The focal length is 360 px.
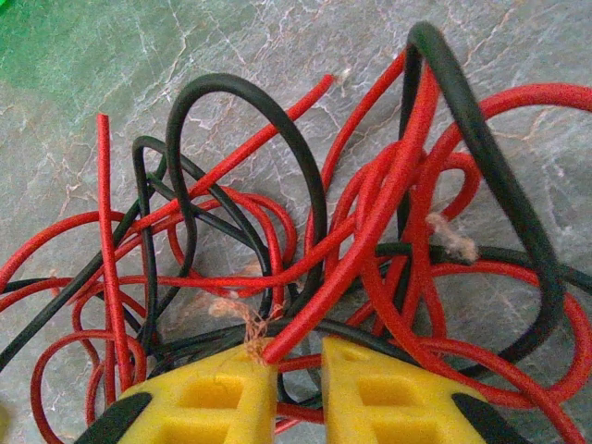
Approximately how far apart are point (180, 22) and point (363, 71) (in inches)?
3.40

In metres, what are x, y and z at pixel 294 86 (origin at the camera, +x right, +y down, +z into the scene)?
(-0.002, -0.043, 0.118)

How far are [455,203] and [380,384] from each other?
1.83 inches

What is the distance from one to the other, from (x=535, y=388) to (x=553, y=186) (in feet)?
0.14

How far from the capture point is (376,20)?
103 mm

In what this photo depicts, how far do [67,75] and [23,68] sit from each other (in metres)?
0.05

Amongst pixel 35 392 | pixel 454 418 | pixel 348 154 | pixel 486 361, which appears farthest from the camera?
pixel 35 392

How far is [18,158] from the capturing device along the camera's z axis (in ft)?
0.73

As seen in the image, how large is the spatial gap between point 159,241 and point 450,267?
11.6 centimetres

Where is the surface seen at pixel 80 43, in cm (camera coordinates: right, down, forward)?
(-11.2, -9.0, 18.4)

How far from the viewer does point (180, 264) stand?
0.454 feet

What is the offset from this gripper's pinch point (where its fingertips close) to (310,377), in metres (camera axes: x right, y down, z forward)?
(0.003, 0.015, 0.021)

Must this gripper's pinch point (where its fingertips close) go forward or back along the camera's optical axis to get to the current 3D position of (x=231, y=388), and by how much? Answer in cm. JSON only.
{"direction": "back", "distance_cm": 2.3}

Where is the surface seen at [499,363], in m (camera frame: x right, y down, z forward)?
(0.042, 0.031, 0.076)

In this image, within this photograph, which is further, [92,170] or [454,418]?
[92,170]

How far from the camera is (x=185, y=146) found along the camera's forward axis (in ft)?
0.47

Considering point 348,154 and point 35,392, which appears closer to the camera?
point 348,154

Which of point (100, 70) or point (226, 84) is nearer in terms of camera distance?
point (226, 84)

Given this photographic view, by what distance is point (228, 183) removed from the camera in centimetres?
13.2

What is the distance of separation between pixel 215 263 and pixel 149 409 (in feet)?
0.26

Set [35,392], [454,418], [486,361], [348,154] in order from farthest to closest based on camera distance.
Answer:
[35,392] → [348,154] → [486,361] → [454,418]

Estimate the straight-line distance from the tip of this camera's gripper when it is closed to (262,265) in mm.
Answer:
30

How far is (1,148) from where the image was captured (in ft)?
0.77

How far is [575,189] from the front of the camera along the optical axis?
80 millimetres

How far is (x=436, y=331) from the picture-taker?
0.291 ft

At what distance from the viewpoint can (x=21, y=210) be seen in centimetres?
21.9

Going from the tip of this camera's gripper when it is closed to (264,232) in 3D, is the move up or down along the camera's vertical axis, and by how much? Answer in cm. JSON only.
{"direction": "up", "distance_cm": 3.1}
